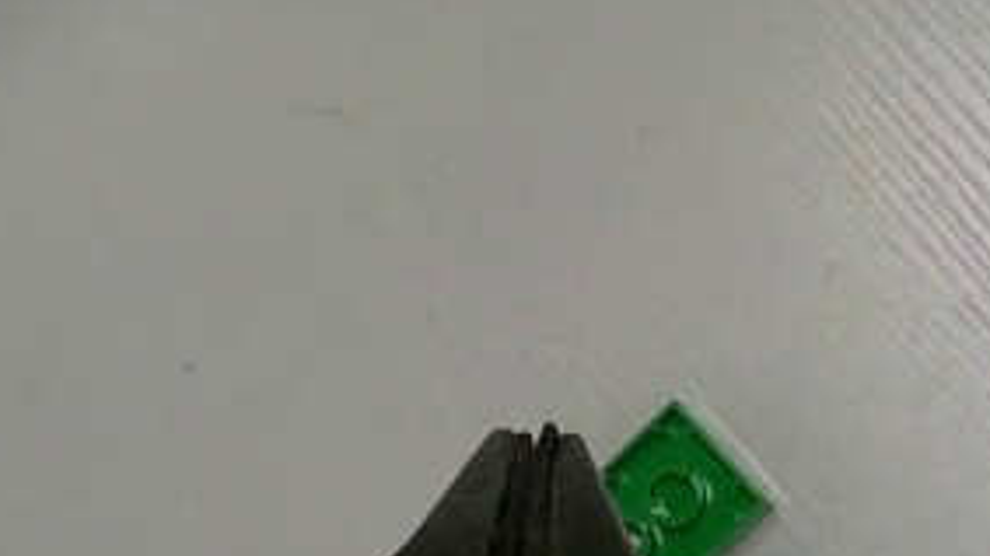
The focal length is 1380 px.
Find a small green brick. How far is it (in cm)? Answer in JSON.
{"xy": [683, 501], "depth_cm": 31.4}
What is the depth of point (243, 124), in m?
0.376
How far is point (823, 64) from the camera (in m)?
0.327
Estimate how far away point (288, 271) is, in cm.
36.3
